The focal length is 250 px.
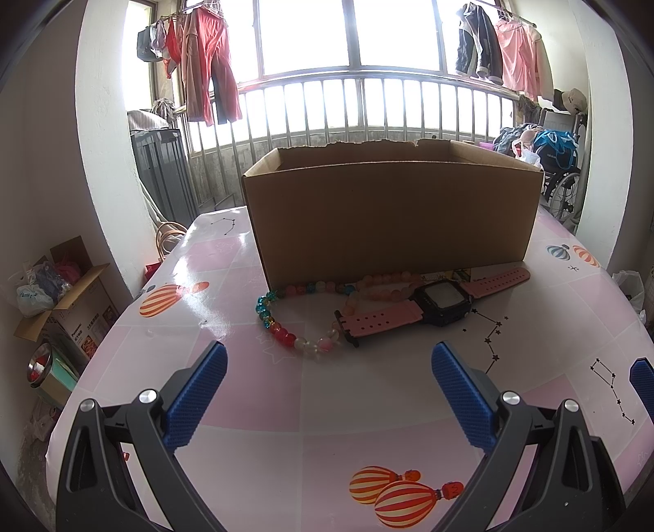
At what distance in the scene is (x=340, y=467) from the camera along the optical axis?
0.135 m

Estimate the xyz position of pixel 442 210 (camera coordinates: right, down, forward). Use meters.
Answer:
(0.131, -0.072, 0.257)

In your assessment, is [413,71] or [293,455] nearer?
[293,455]

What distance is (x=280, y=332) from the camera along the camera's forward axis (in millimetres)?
242

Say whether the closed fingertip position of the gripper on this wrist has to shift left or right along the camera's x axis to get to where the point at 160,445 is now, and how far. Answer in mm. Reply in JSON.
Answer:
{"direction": "left", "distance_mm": 45}

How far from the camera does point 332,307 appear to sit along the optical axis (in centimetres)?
27.4

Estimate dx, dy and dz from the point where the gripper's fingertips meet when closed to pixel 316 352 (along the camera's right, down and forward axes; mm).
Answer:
(-9, 37, 94)

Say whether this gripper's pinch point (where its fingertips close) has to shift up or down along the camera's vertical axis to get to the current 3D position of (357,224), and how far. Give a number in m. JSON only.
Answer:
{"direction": "up", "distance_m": 0.088}

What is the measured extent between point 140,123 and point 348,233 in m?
1.923

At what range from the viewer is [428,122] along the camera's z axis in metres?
1.623

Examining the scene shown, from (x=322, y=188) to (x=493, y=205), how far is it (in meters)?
0.206

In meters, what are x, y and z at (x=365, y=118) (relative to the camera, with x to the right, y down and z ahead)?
(0.304, -1.231, 1.704)

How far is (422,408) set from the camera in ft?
0.542

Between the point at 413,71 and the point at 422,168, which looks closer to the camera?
the point at 422,168

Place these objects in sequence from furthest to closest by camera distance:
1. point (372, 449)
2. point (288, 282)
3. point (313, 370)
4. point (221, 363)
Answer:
point (288, 282), point (313, 370), point (372, 449), point (221, 363)

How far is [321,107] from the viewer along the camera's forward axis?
167.2 centimetres

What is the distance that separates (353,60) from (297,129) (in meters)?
0.794

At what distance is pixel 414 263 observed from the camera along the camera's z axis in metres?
0.294

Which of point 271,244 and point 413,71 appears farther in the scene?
point 413,71

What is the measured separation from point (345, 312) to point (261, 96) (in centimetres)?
206.8

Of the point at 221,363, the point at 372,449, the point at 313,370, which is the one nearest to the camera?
the point at 221,363

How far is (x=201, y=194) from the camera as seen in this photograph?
6.876 feet

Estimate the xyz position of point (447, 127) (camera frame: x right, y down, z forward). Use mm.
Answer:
(972, -1182, 1601)

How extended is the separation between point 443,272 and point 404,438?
21.9 centimetres

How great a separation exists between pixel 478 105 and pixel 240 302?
2.228 metres

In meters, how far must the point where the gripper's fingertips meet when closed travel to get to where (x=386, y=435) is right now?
0.095

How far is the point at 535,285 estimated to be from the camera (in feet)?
0.824
